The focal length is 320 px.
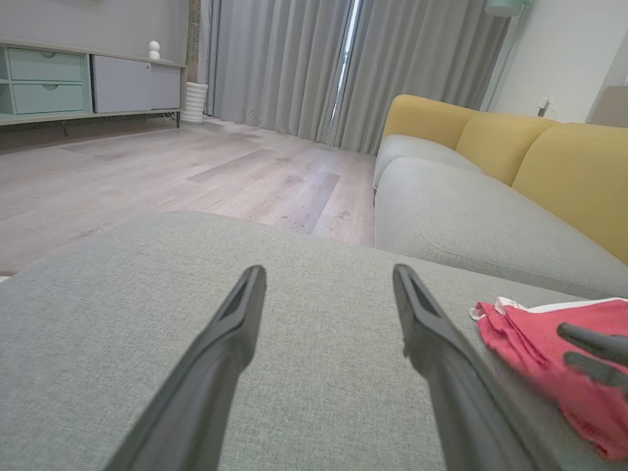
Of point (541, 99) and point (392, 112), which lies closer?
point (541, 99)

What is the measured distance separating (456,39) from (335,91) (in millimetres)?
1246

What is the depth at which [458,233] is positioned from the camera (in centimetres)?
65.0

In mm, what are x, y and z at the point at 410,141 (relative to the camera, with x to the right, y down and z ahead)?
(665, -648, 2210)

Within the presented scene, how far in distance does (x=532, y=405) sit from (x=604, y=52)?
82.11 inches

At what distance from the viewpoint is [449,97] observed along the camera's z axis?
3.205 metres

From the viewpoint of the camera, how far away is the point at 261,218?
1.390 m

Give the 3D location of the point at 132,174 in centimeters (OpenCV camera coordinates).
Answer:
(-86.6, -28.8, 156.0)

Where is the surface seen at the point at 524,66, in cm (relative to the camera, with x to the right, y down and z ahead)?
(160.7, -129.8, 238.7)

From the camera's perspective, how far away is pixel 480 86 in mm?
3131

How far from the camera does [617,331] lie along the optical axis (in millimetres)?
248

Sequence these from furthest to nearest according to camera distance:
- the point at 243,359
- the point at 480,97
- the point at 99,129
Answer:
the point at 480,97 > the point at 99,129 > the point at 243,359

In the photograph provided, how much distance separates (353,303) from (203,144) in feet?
7.812

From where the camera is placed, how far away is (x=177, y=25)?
2826 mm

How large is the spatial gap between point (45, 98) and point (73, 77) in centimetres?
20.3

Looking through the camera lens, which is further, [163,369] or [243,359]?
[163,369]

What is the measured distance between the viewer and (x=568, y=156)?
114.4cm

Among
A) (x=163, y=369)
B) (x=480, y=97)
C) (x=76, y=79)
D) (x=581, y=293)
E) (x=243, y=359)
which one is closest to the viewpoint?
(x=243, y=359)

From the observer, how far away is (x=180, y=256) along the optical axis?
1.124 feet

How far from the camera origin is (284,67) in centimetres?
340.3

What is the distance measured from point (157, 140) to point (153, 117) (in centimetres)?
83.4

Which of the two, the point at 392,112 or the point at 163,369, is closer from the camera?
the point at 163,369

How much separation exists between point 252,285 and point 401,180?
1116 millimetres
